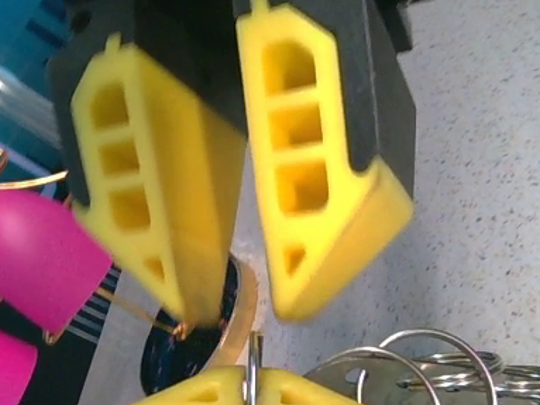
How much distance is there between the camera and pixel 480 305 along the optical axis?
1.020 ft

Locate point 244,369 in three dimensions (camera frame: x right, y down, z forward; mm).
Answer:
(-4, 27, 90)

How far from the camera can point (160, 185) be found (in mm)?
117

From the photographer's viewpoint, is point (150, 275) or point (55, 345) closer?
point (150, 275)

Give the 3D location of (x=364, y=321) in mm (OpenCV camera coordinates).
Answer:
(63, 80, 373)

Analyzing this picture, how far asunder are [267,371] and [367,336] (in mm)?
289

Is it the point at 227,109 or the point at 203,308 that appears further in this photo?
the point at 227,109

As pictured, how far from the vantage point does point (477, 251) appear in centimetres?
33.3

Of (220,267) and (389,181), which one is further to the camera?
(220,267)

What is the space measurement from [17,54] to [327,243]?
78.9cm

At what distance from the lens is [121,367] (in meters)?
0.631

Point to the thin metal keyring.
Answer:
(254, 373)

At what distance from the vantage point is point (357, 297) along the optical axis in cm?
39.2

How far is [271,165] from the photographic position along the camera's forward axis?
4.23 inches

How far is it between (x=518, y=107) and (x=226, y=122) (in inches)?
11.05

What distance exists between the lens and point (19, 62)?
2.541 feet

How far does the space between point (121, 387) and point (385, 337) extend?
1.201ft

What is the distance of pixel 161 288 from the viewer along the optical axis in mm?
119
